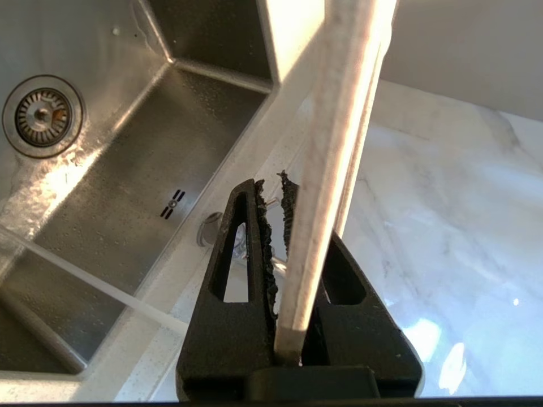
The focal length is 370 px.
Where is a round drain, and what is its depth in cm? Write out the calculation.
Position in the image: (44, 108)
Endpoints: (13, 146), (72, 87)
Size in the image = √((72 - 13)² + (146 - 87)²) = 83 px
Physical size ≈ 11.5 cm
Distance = focal length × physical size / size in the image = 370 × 11.5 / 83 = 51.3 cm
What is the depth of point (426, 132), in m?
0.621
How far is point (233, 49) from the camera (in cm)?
56.3
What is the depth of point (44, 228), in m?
0.551
